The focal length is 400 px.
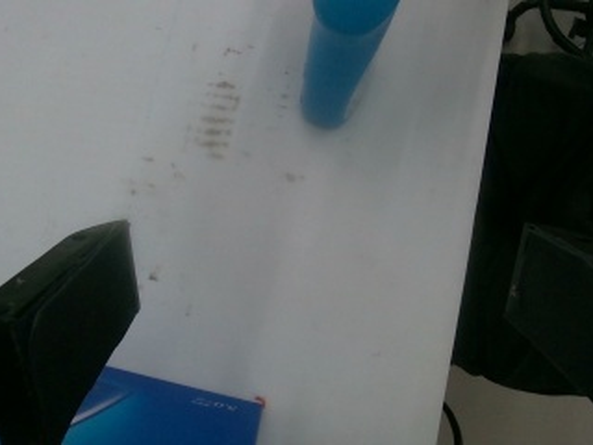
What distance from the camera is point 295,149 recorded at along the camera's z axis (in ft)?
1.167

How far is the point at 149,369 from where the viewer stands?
0.326 meters

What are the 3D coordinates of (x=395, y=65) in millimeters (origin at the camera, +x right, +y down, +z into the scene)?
(90, -143, 369)

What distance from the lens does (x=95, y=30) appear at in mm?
365

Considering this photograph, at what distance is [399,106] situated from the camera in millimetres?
364

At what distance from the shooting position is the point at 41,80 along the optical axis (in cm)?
35.7

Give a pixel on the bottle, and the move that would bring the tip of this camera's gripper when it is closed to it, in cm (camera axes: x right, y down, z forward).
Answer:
(343, 56), offset (2.2, -10.6, 12.5)

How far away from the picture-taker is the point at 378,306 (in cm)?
34.0

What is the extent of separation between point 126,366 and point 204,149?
0.194 meters

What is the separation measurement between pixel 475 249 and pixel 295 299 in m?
0.269

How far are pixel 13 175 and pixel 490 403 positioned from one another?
1080 millimetres

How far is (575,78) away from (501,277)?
24.0 centimetres

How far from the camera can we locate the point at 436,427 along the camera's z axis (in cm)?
33.0

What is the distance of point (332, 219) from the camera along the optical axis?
34.8cm

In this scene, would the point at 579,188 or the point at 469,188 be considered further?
the point at 579,188

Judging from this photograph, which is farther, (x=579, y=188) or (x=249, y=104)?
(x=579, y=188)

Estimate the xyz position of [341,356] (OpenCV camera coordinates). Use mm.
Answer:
(37, 111, 334)

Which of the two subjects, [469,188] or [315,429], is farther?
[469,188]
